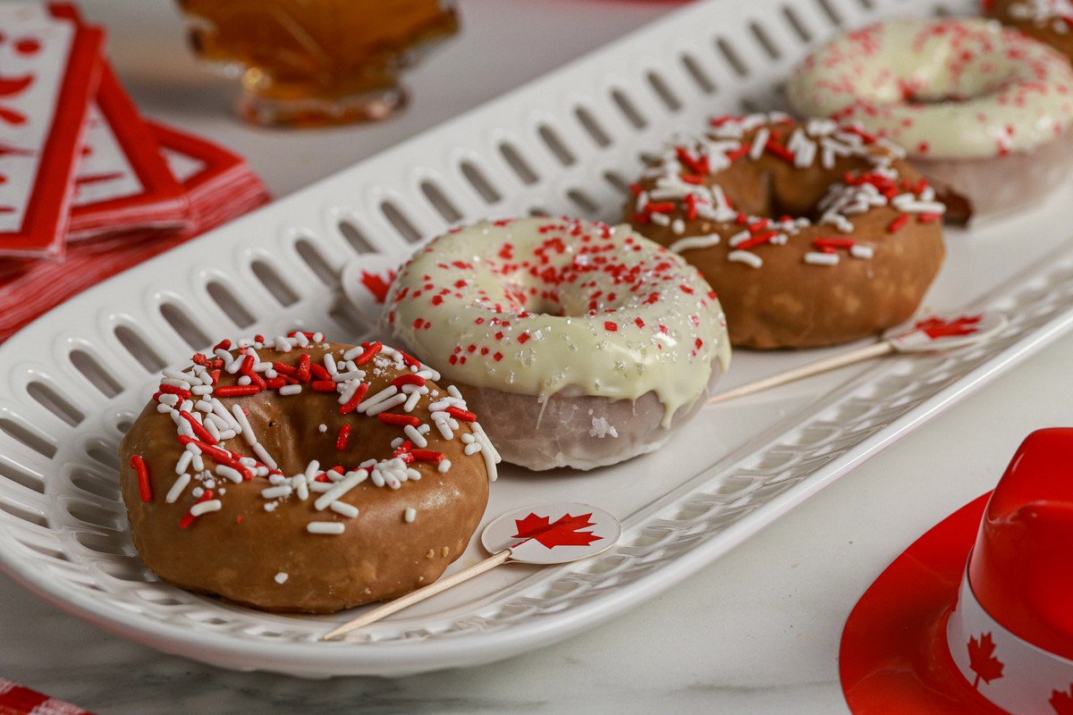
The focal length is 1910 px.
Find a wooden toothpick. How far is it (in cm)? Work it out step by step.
Location: (419, 594)
Endpoints: (321, 639), (510, 553)
Span in pixels = √((510 − 321)² + (639 − 553)²) = 208 px
Real span ≈ 4.6 cm
Distance = focal length × real span / span in pixels = 1910 × 4.6 / 208 = 42.2 cm
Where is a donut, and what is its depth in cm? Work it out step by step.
Location: (302, 474)
Endpoints: (122, 477), (493, 471)
Span in pixels = √((493 − 122)² + (477 − 471)²) = 371 px
Real span ≈ 8.2 cm
Distance = focal length × real span / span in pixels = 1910 × 8.2 / 371 = 42.2 cm
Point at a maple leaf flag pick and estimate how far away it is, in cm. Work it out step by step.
Location: (519, 547)
Endpoints: (322, 637), (607, 512)
Span in pixels = √((607 − 322)² + (637 − 512)²) = 311 px
Real span ≈ 7.3 cm
Distance = focal length × real span / span in pixels = 1910 × 7.3 / 311 = 44.8 cm
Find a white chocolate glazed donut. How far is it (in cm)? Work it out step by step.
Location: (563, 334)
Endpoints: (392, 286), (714, 376)
Span in pixels = √((714 − 392)² + (376 − 286)²) = 334 px
Real span ≈ 8.3 cm
Distance = focal length × real span / span in pixels = 1910 × 8.3 / 334 = 47.5 cm
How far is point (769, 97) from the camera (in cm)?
65.7
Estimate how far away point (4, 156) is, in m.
0.564
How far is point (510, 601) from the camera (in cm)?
42.6
